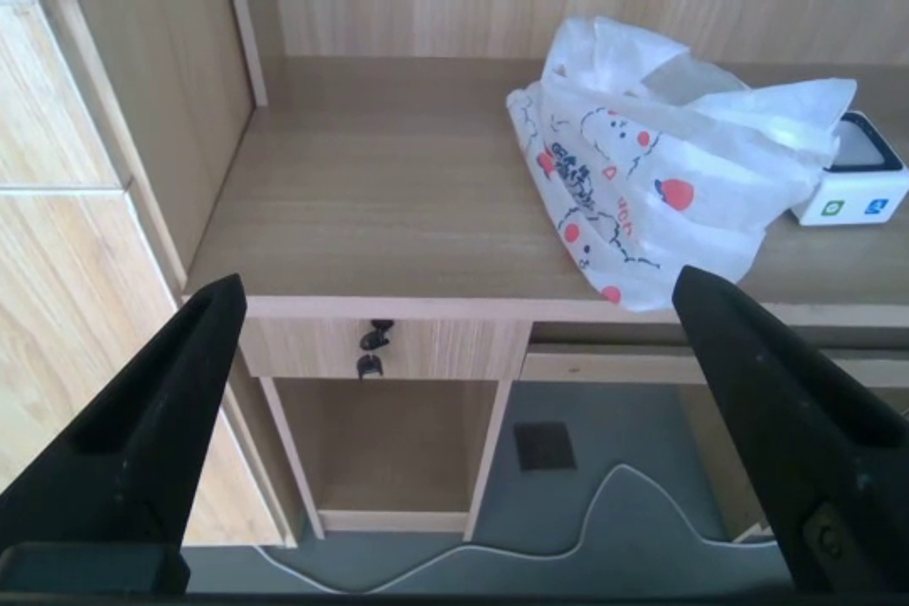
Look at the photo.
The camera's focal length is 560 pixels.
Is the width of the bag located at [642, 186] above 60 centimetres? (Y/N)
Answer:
N
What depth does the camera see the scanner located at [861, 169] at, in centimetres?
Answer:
Seen from the camera, the scanner located at [861, 169] lies at a depth of 51.0 centimetres.
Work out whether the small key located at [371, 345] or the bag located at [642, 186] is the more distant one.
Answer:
From the camera's viewpoint, the farther of the small key located at [371, 345] and the bag located at [642, 186] is the small key.
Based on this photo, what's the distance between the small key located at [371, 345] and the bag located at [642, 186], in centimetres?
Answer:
The estimated distance from the bag located at [642, 186] to the small key located at [371, 345] is 25.9 centimetres.
